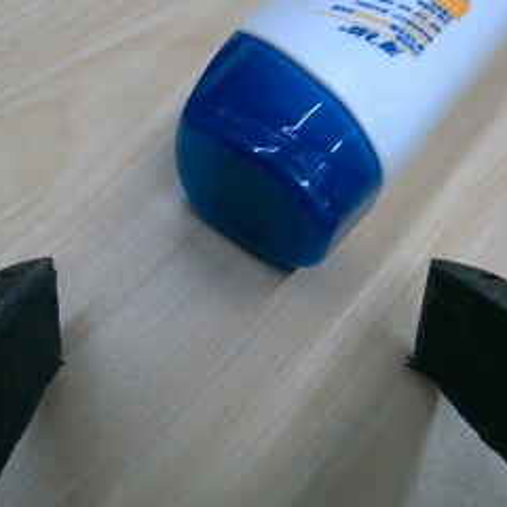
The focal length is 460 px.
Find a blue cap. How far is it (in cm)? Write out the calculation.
Location: (277, 163)
Edge pixels: (192, 95), (352, 223)
Size in the image = √((352 − 192)² + (223 − 95)²) = 205 px
Actual size ≈ 4.4 cm
Distance from the camera = focal length × actual size / size in the image = 460 × 4.4 / 205 = 9.9 cm
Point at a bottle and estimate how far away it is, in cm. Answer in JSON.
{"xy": [336, 79], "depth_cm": 9.6}
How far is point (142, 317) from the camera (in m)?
0.11
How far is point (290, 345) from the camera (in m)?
0.11
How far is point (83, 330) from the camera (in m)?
0.11
